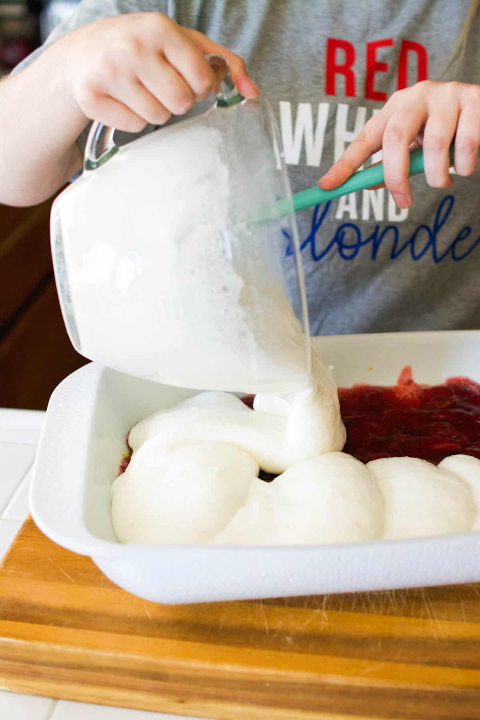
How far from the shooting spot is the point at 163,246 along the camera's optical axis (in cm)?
42

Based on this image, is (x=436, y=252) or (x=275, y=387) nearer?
(x=275, y=387)

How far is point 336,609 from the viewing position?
500 mm

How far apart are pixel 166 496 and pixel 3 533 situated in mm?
207

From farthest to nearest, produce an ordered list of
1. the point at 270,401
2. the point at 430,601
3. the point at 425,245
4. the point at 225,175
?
1. the point at 425,245
2. the point at 270,401
3. the point at 430,601
4. the point at 225,175

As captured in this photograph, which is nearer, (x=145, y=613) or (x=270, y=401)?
(x=145, y=613)

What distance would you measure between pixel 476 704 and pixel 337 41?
0.72 metres

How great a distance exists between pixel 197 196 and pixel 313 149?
17.1 inches

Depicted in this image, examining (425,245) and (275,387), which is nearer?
(275,387)

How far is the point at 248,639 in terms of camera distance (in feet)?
1.58

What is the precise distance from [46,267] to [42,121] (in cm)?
105

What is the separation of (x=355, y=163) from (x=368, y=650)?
1.28ft

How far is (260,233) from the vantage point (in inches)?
16.7

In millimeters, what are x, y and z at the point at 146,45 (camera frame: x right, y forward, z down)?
(-67, 441, -224)

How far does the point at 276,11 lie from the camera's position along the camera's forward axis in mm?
758

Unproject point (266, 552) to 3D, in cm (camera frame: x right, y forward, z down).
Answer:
(2, 42, 13)

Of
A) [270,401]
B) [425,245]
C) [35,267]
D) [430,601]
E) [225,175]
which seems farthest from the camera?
[35,267]

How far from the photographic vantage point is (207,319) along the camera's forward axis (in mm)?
429

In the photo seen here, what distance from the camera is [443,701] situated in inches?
17.6

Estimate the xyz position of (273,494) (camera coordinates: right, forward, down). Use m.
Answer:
(0.03, 0.52, 0.11)

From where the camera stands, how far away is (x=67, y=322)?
1.60ft

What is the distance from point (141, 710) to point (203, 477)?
183 mm

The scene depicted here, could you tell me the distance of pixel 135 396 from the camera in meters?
0.67
